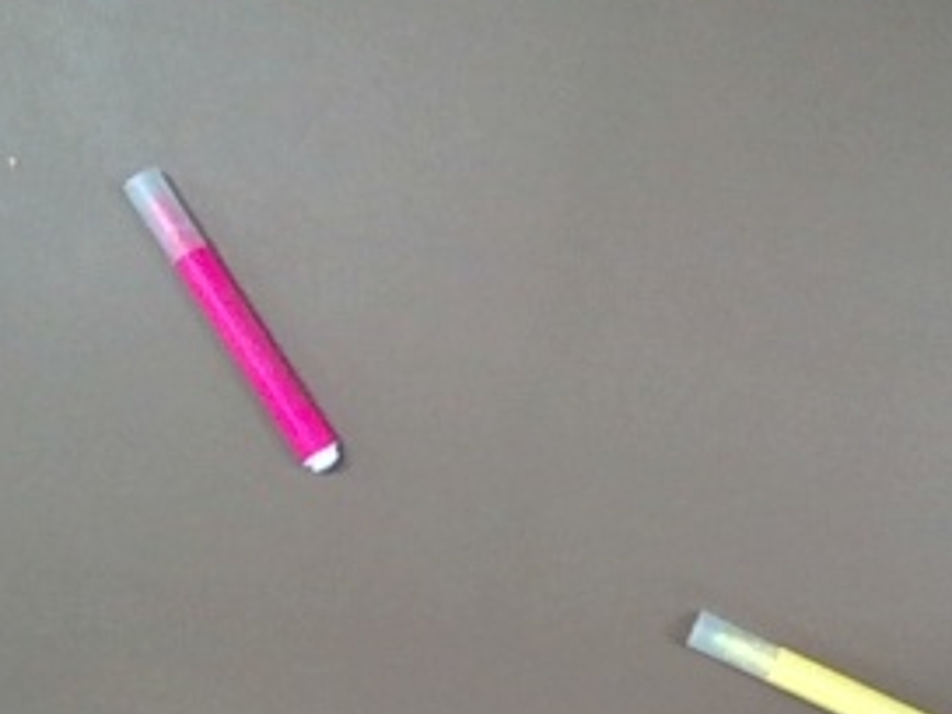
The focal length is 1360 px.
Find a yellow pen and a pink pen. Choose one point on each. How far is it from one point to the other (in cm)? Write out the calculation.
Yellow pen: at (715, 638), depth ≈ 55.4 cm
Pink pen: at (295, 418), depth ≈ 53.2 cm
Offset in the image plane ≈ 18.9 cm
Depth offset = 55.4 - 53.2 = 2.2 cm
Total distance = √(offset in the image plane² + depth offset²) = √(18.9² + 2.2²) = 19.0 cm
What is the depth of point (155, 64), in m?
0.53
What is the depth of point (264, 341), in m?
0.53
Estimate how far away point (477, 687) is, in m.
0.56
